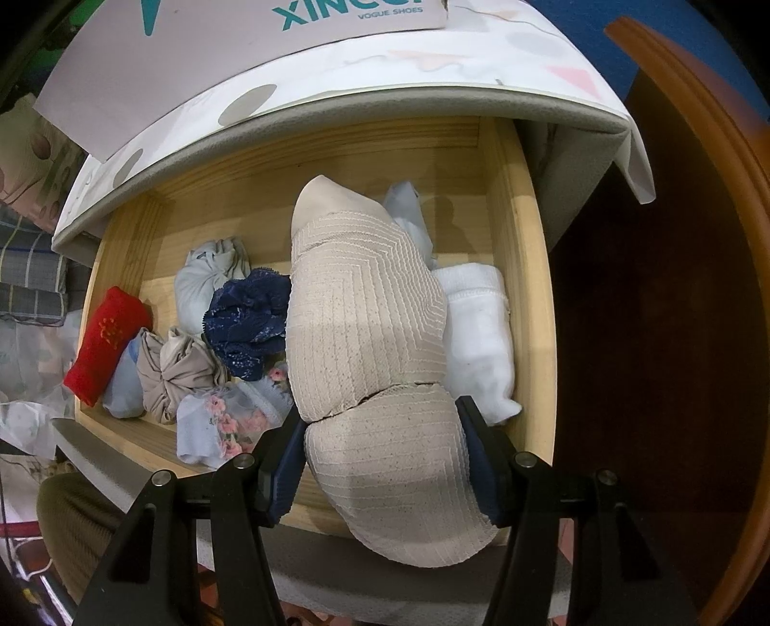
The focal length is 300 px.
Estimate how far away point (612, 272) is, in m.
0.21
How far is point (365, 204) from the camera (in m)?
0.12
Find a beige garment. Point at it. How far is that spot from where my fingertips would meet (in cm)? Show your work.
Where the fingertips would meet: at (386, 410), depth ~ 12.9 cm
Beige garment: at (367, 307), depth ~ 9.9 cm
Forward = object depth - fingertip depth = 9.9 - 12.9 = -3.0 cm
Right of the fingertips ~ -0.7 cm
Down from the fingertips ~ -4.4 cm
Total distance = sqrt(forward**2 + right**2 + down**2) = sqrt((-3.0)**2 + (-0.7)**2 + (-4.4)**2) = 5.4 cm
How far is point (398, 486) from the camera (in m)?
0.08
